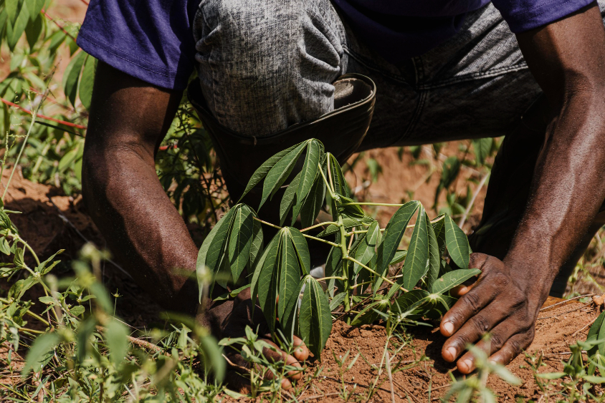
The true width of the planted cutting @ [347, 255] is 0.3 m.
The depth at the planted cutting @ [347, 255] is 1.2 m.
